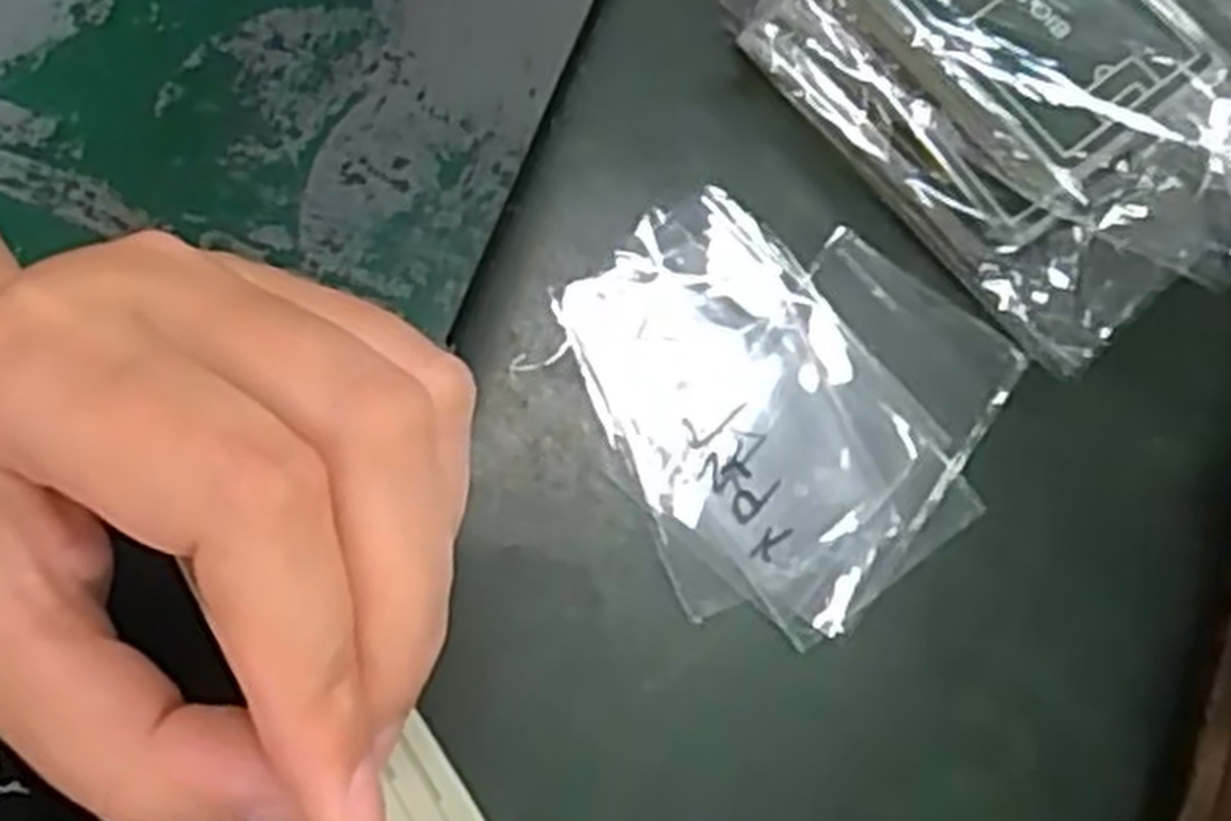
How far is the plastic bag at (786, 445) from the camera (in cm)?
29.2
